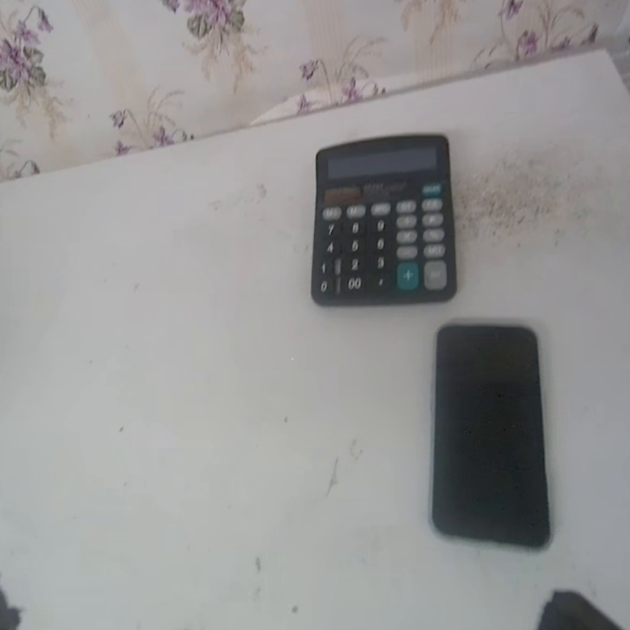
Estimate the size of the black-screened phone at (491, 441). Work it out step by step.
Physical size ≈ 14.2 cm
Opposite edges: (491, 325), (491, 540)
Apparent size = 540 - 325 = 215 px
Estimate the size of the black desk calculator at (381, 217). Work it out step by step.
Physical size ≈ 14.7 cm
Opposite edges: (379, 138), (384, 304)
Apparent size = sqrt((384 - 379)^2 + (304 - 138)^2) = 166 px
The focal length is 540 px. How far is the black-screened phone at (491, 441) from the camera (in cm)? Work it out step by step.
Distance = focal length * physical size / apparent size = 540 * 14.2 / 215 = 35.7 cm
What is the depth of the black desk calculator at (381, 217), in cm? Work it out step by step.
Distance = focal length * physical size / apparent size = 540 * 14.7 / 166 = 47.8 cm
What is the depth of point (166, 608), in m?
0.378
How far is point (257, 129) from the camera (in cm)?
61.0
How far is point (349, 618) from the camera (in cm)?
34.8
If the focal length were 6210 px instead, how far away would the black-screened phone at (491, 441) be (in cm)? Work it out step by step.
Distance = focal length * physical size / apparent size = 6210 * 14.2 / 215 = 410.1 cm
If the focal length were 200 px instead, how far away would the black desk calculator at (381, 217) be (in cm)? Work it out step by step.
Distance = focal length * physical size / apparent size = 200 * 14.7 / 166 = 17.7 cm
